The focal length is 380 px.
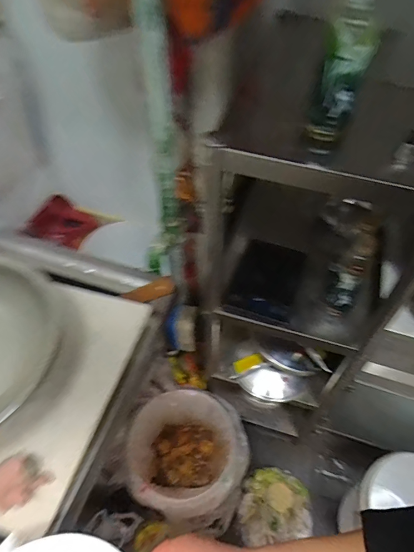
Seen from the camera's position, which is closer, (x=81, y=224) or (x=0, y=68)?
(x=0, y=68)

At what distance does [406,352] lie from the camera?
0.861 m

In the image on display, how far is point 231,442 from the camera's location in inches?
43.85

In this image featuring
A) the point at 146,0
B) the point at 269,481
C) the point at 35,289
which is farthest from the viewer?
the point at 269,481

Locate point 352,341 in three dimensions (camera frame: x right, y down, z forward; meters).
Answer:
(0.333, 0.150, 0.844)

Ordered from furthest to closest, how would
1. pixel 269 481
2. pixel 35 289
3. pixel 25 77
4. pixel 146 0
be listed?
pixel 269 481, pixel 25 77, pixel 35 289, pixel 146 0

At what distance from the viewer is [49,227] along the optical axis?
1.381m

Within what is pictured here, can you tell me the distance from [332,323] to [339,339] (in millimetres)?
38

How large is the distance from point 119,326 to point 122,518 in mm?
660

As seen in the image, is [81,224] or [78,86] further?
[81,224]

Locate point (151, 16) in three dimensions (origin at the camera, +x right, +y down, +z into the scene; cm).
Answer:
(-8.7, -41.3, 61.1)

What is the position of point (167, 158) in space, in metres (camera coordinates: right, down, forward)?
(-0.083, -0.249, 0.807)

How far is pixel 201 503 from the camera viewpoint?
40.23 inches

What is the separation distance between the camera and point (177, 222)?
98.2 centimetres

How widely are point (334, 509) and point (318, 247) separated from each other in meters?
0.970

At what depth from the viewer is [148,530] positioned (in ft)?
3.698

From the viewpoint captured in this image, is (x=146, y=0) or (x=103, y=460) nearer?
(x=146, y=0)

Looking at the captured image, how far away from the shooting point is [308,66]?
519mm

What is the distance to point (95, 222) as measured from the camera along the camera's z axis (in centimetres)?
142.2

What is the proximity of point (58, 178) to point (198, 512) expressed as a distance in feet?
3.713

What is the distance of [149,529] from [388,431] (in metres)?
0.910

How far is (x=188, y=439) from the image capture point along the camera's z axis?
1302mm

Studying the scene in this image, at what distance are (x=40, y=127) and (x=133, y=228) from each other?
1.326 feet
